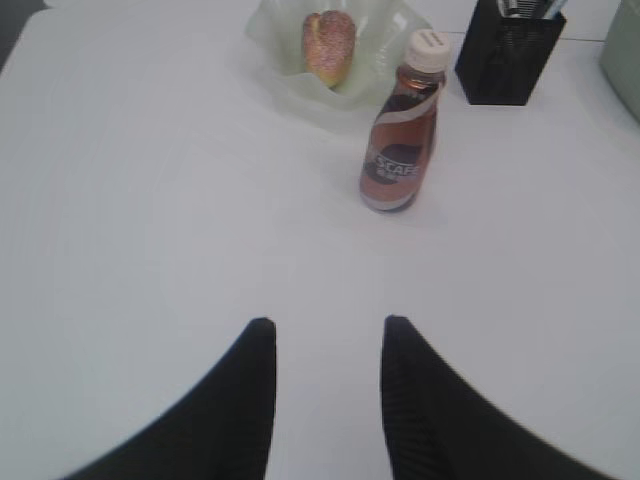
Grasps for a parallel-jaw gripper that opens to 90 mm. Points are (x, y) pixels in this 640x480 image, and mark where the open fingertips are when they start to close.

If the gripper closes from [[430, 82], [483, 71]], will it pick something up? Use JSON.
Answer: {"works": false, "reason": "finger_hits_object"}

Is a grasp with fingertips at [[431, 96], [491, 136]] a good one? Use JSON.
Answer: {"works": false, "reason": "finger_hits_object"}

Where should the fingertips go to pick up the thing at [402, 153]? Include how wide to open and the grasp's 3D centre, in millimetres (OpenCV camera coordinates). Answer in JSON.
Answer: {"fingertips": [[390, 61], [443, 98]], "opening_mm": 54, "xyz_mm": [73, -109, 372]}

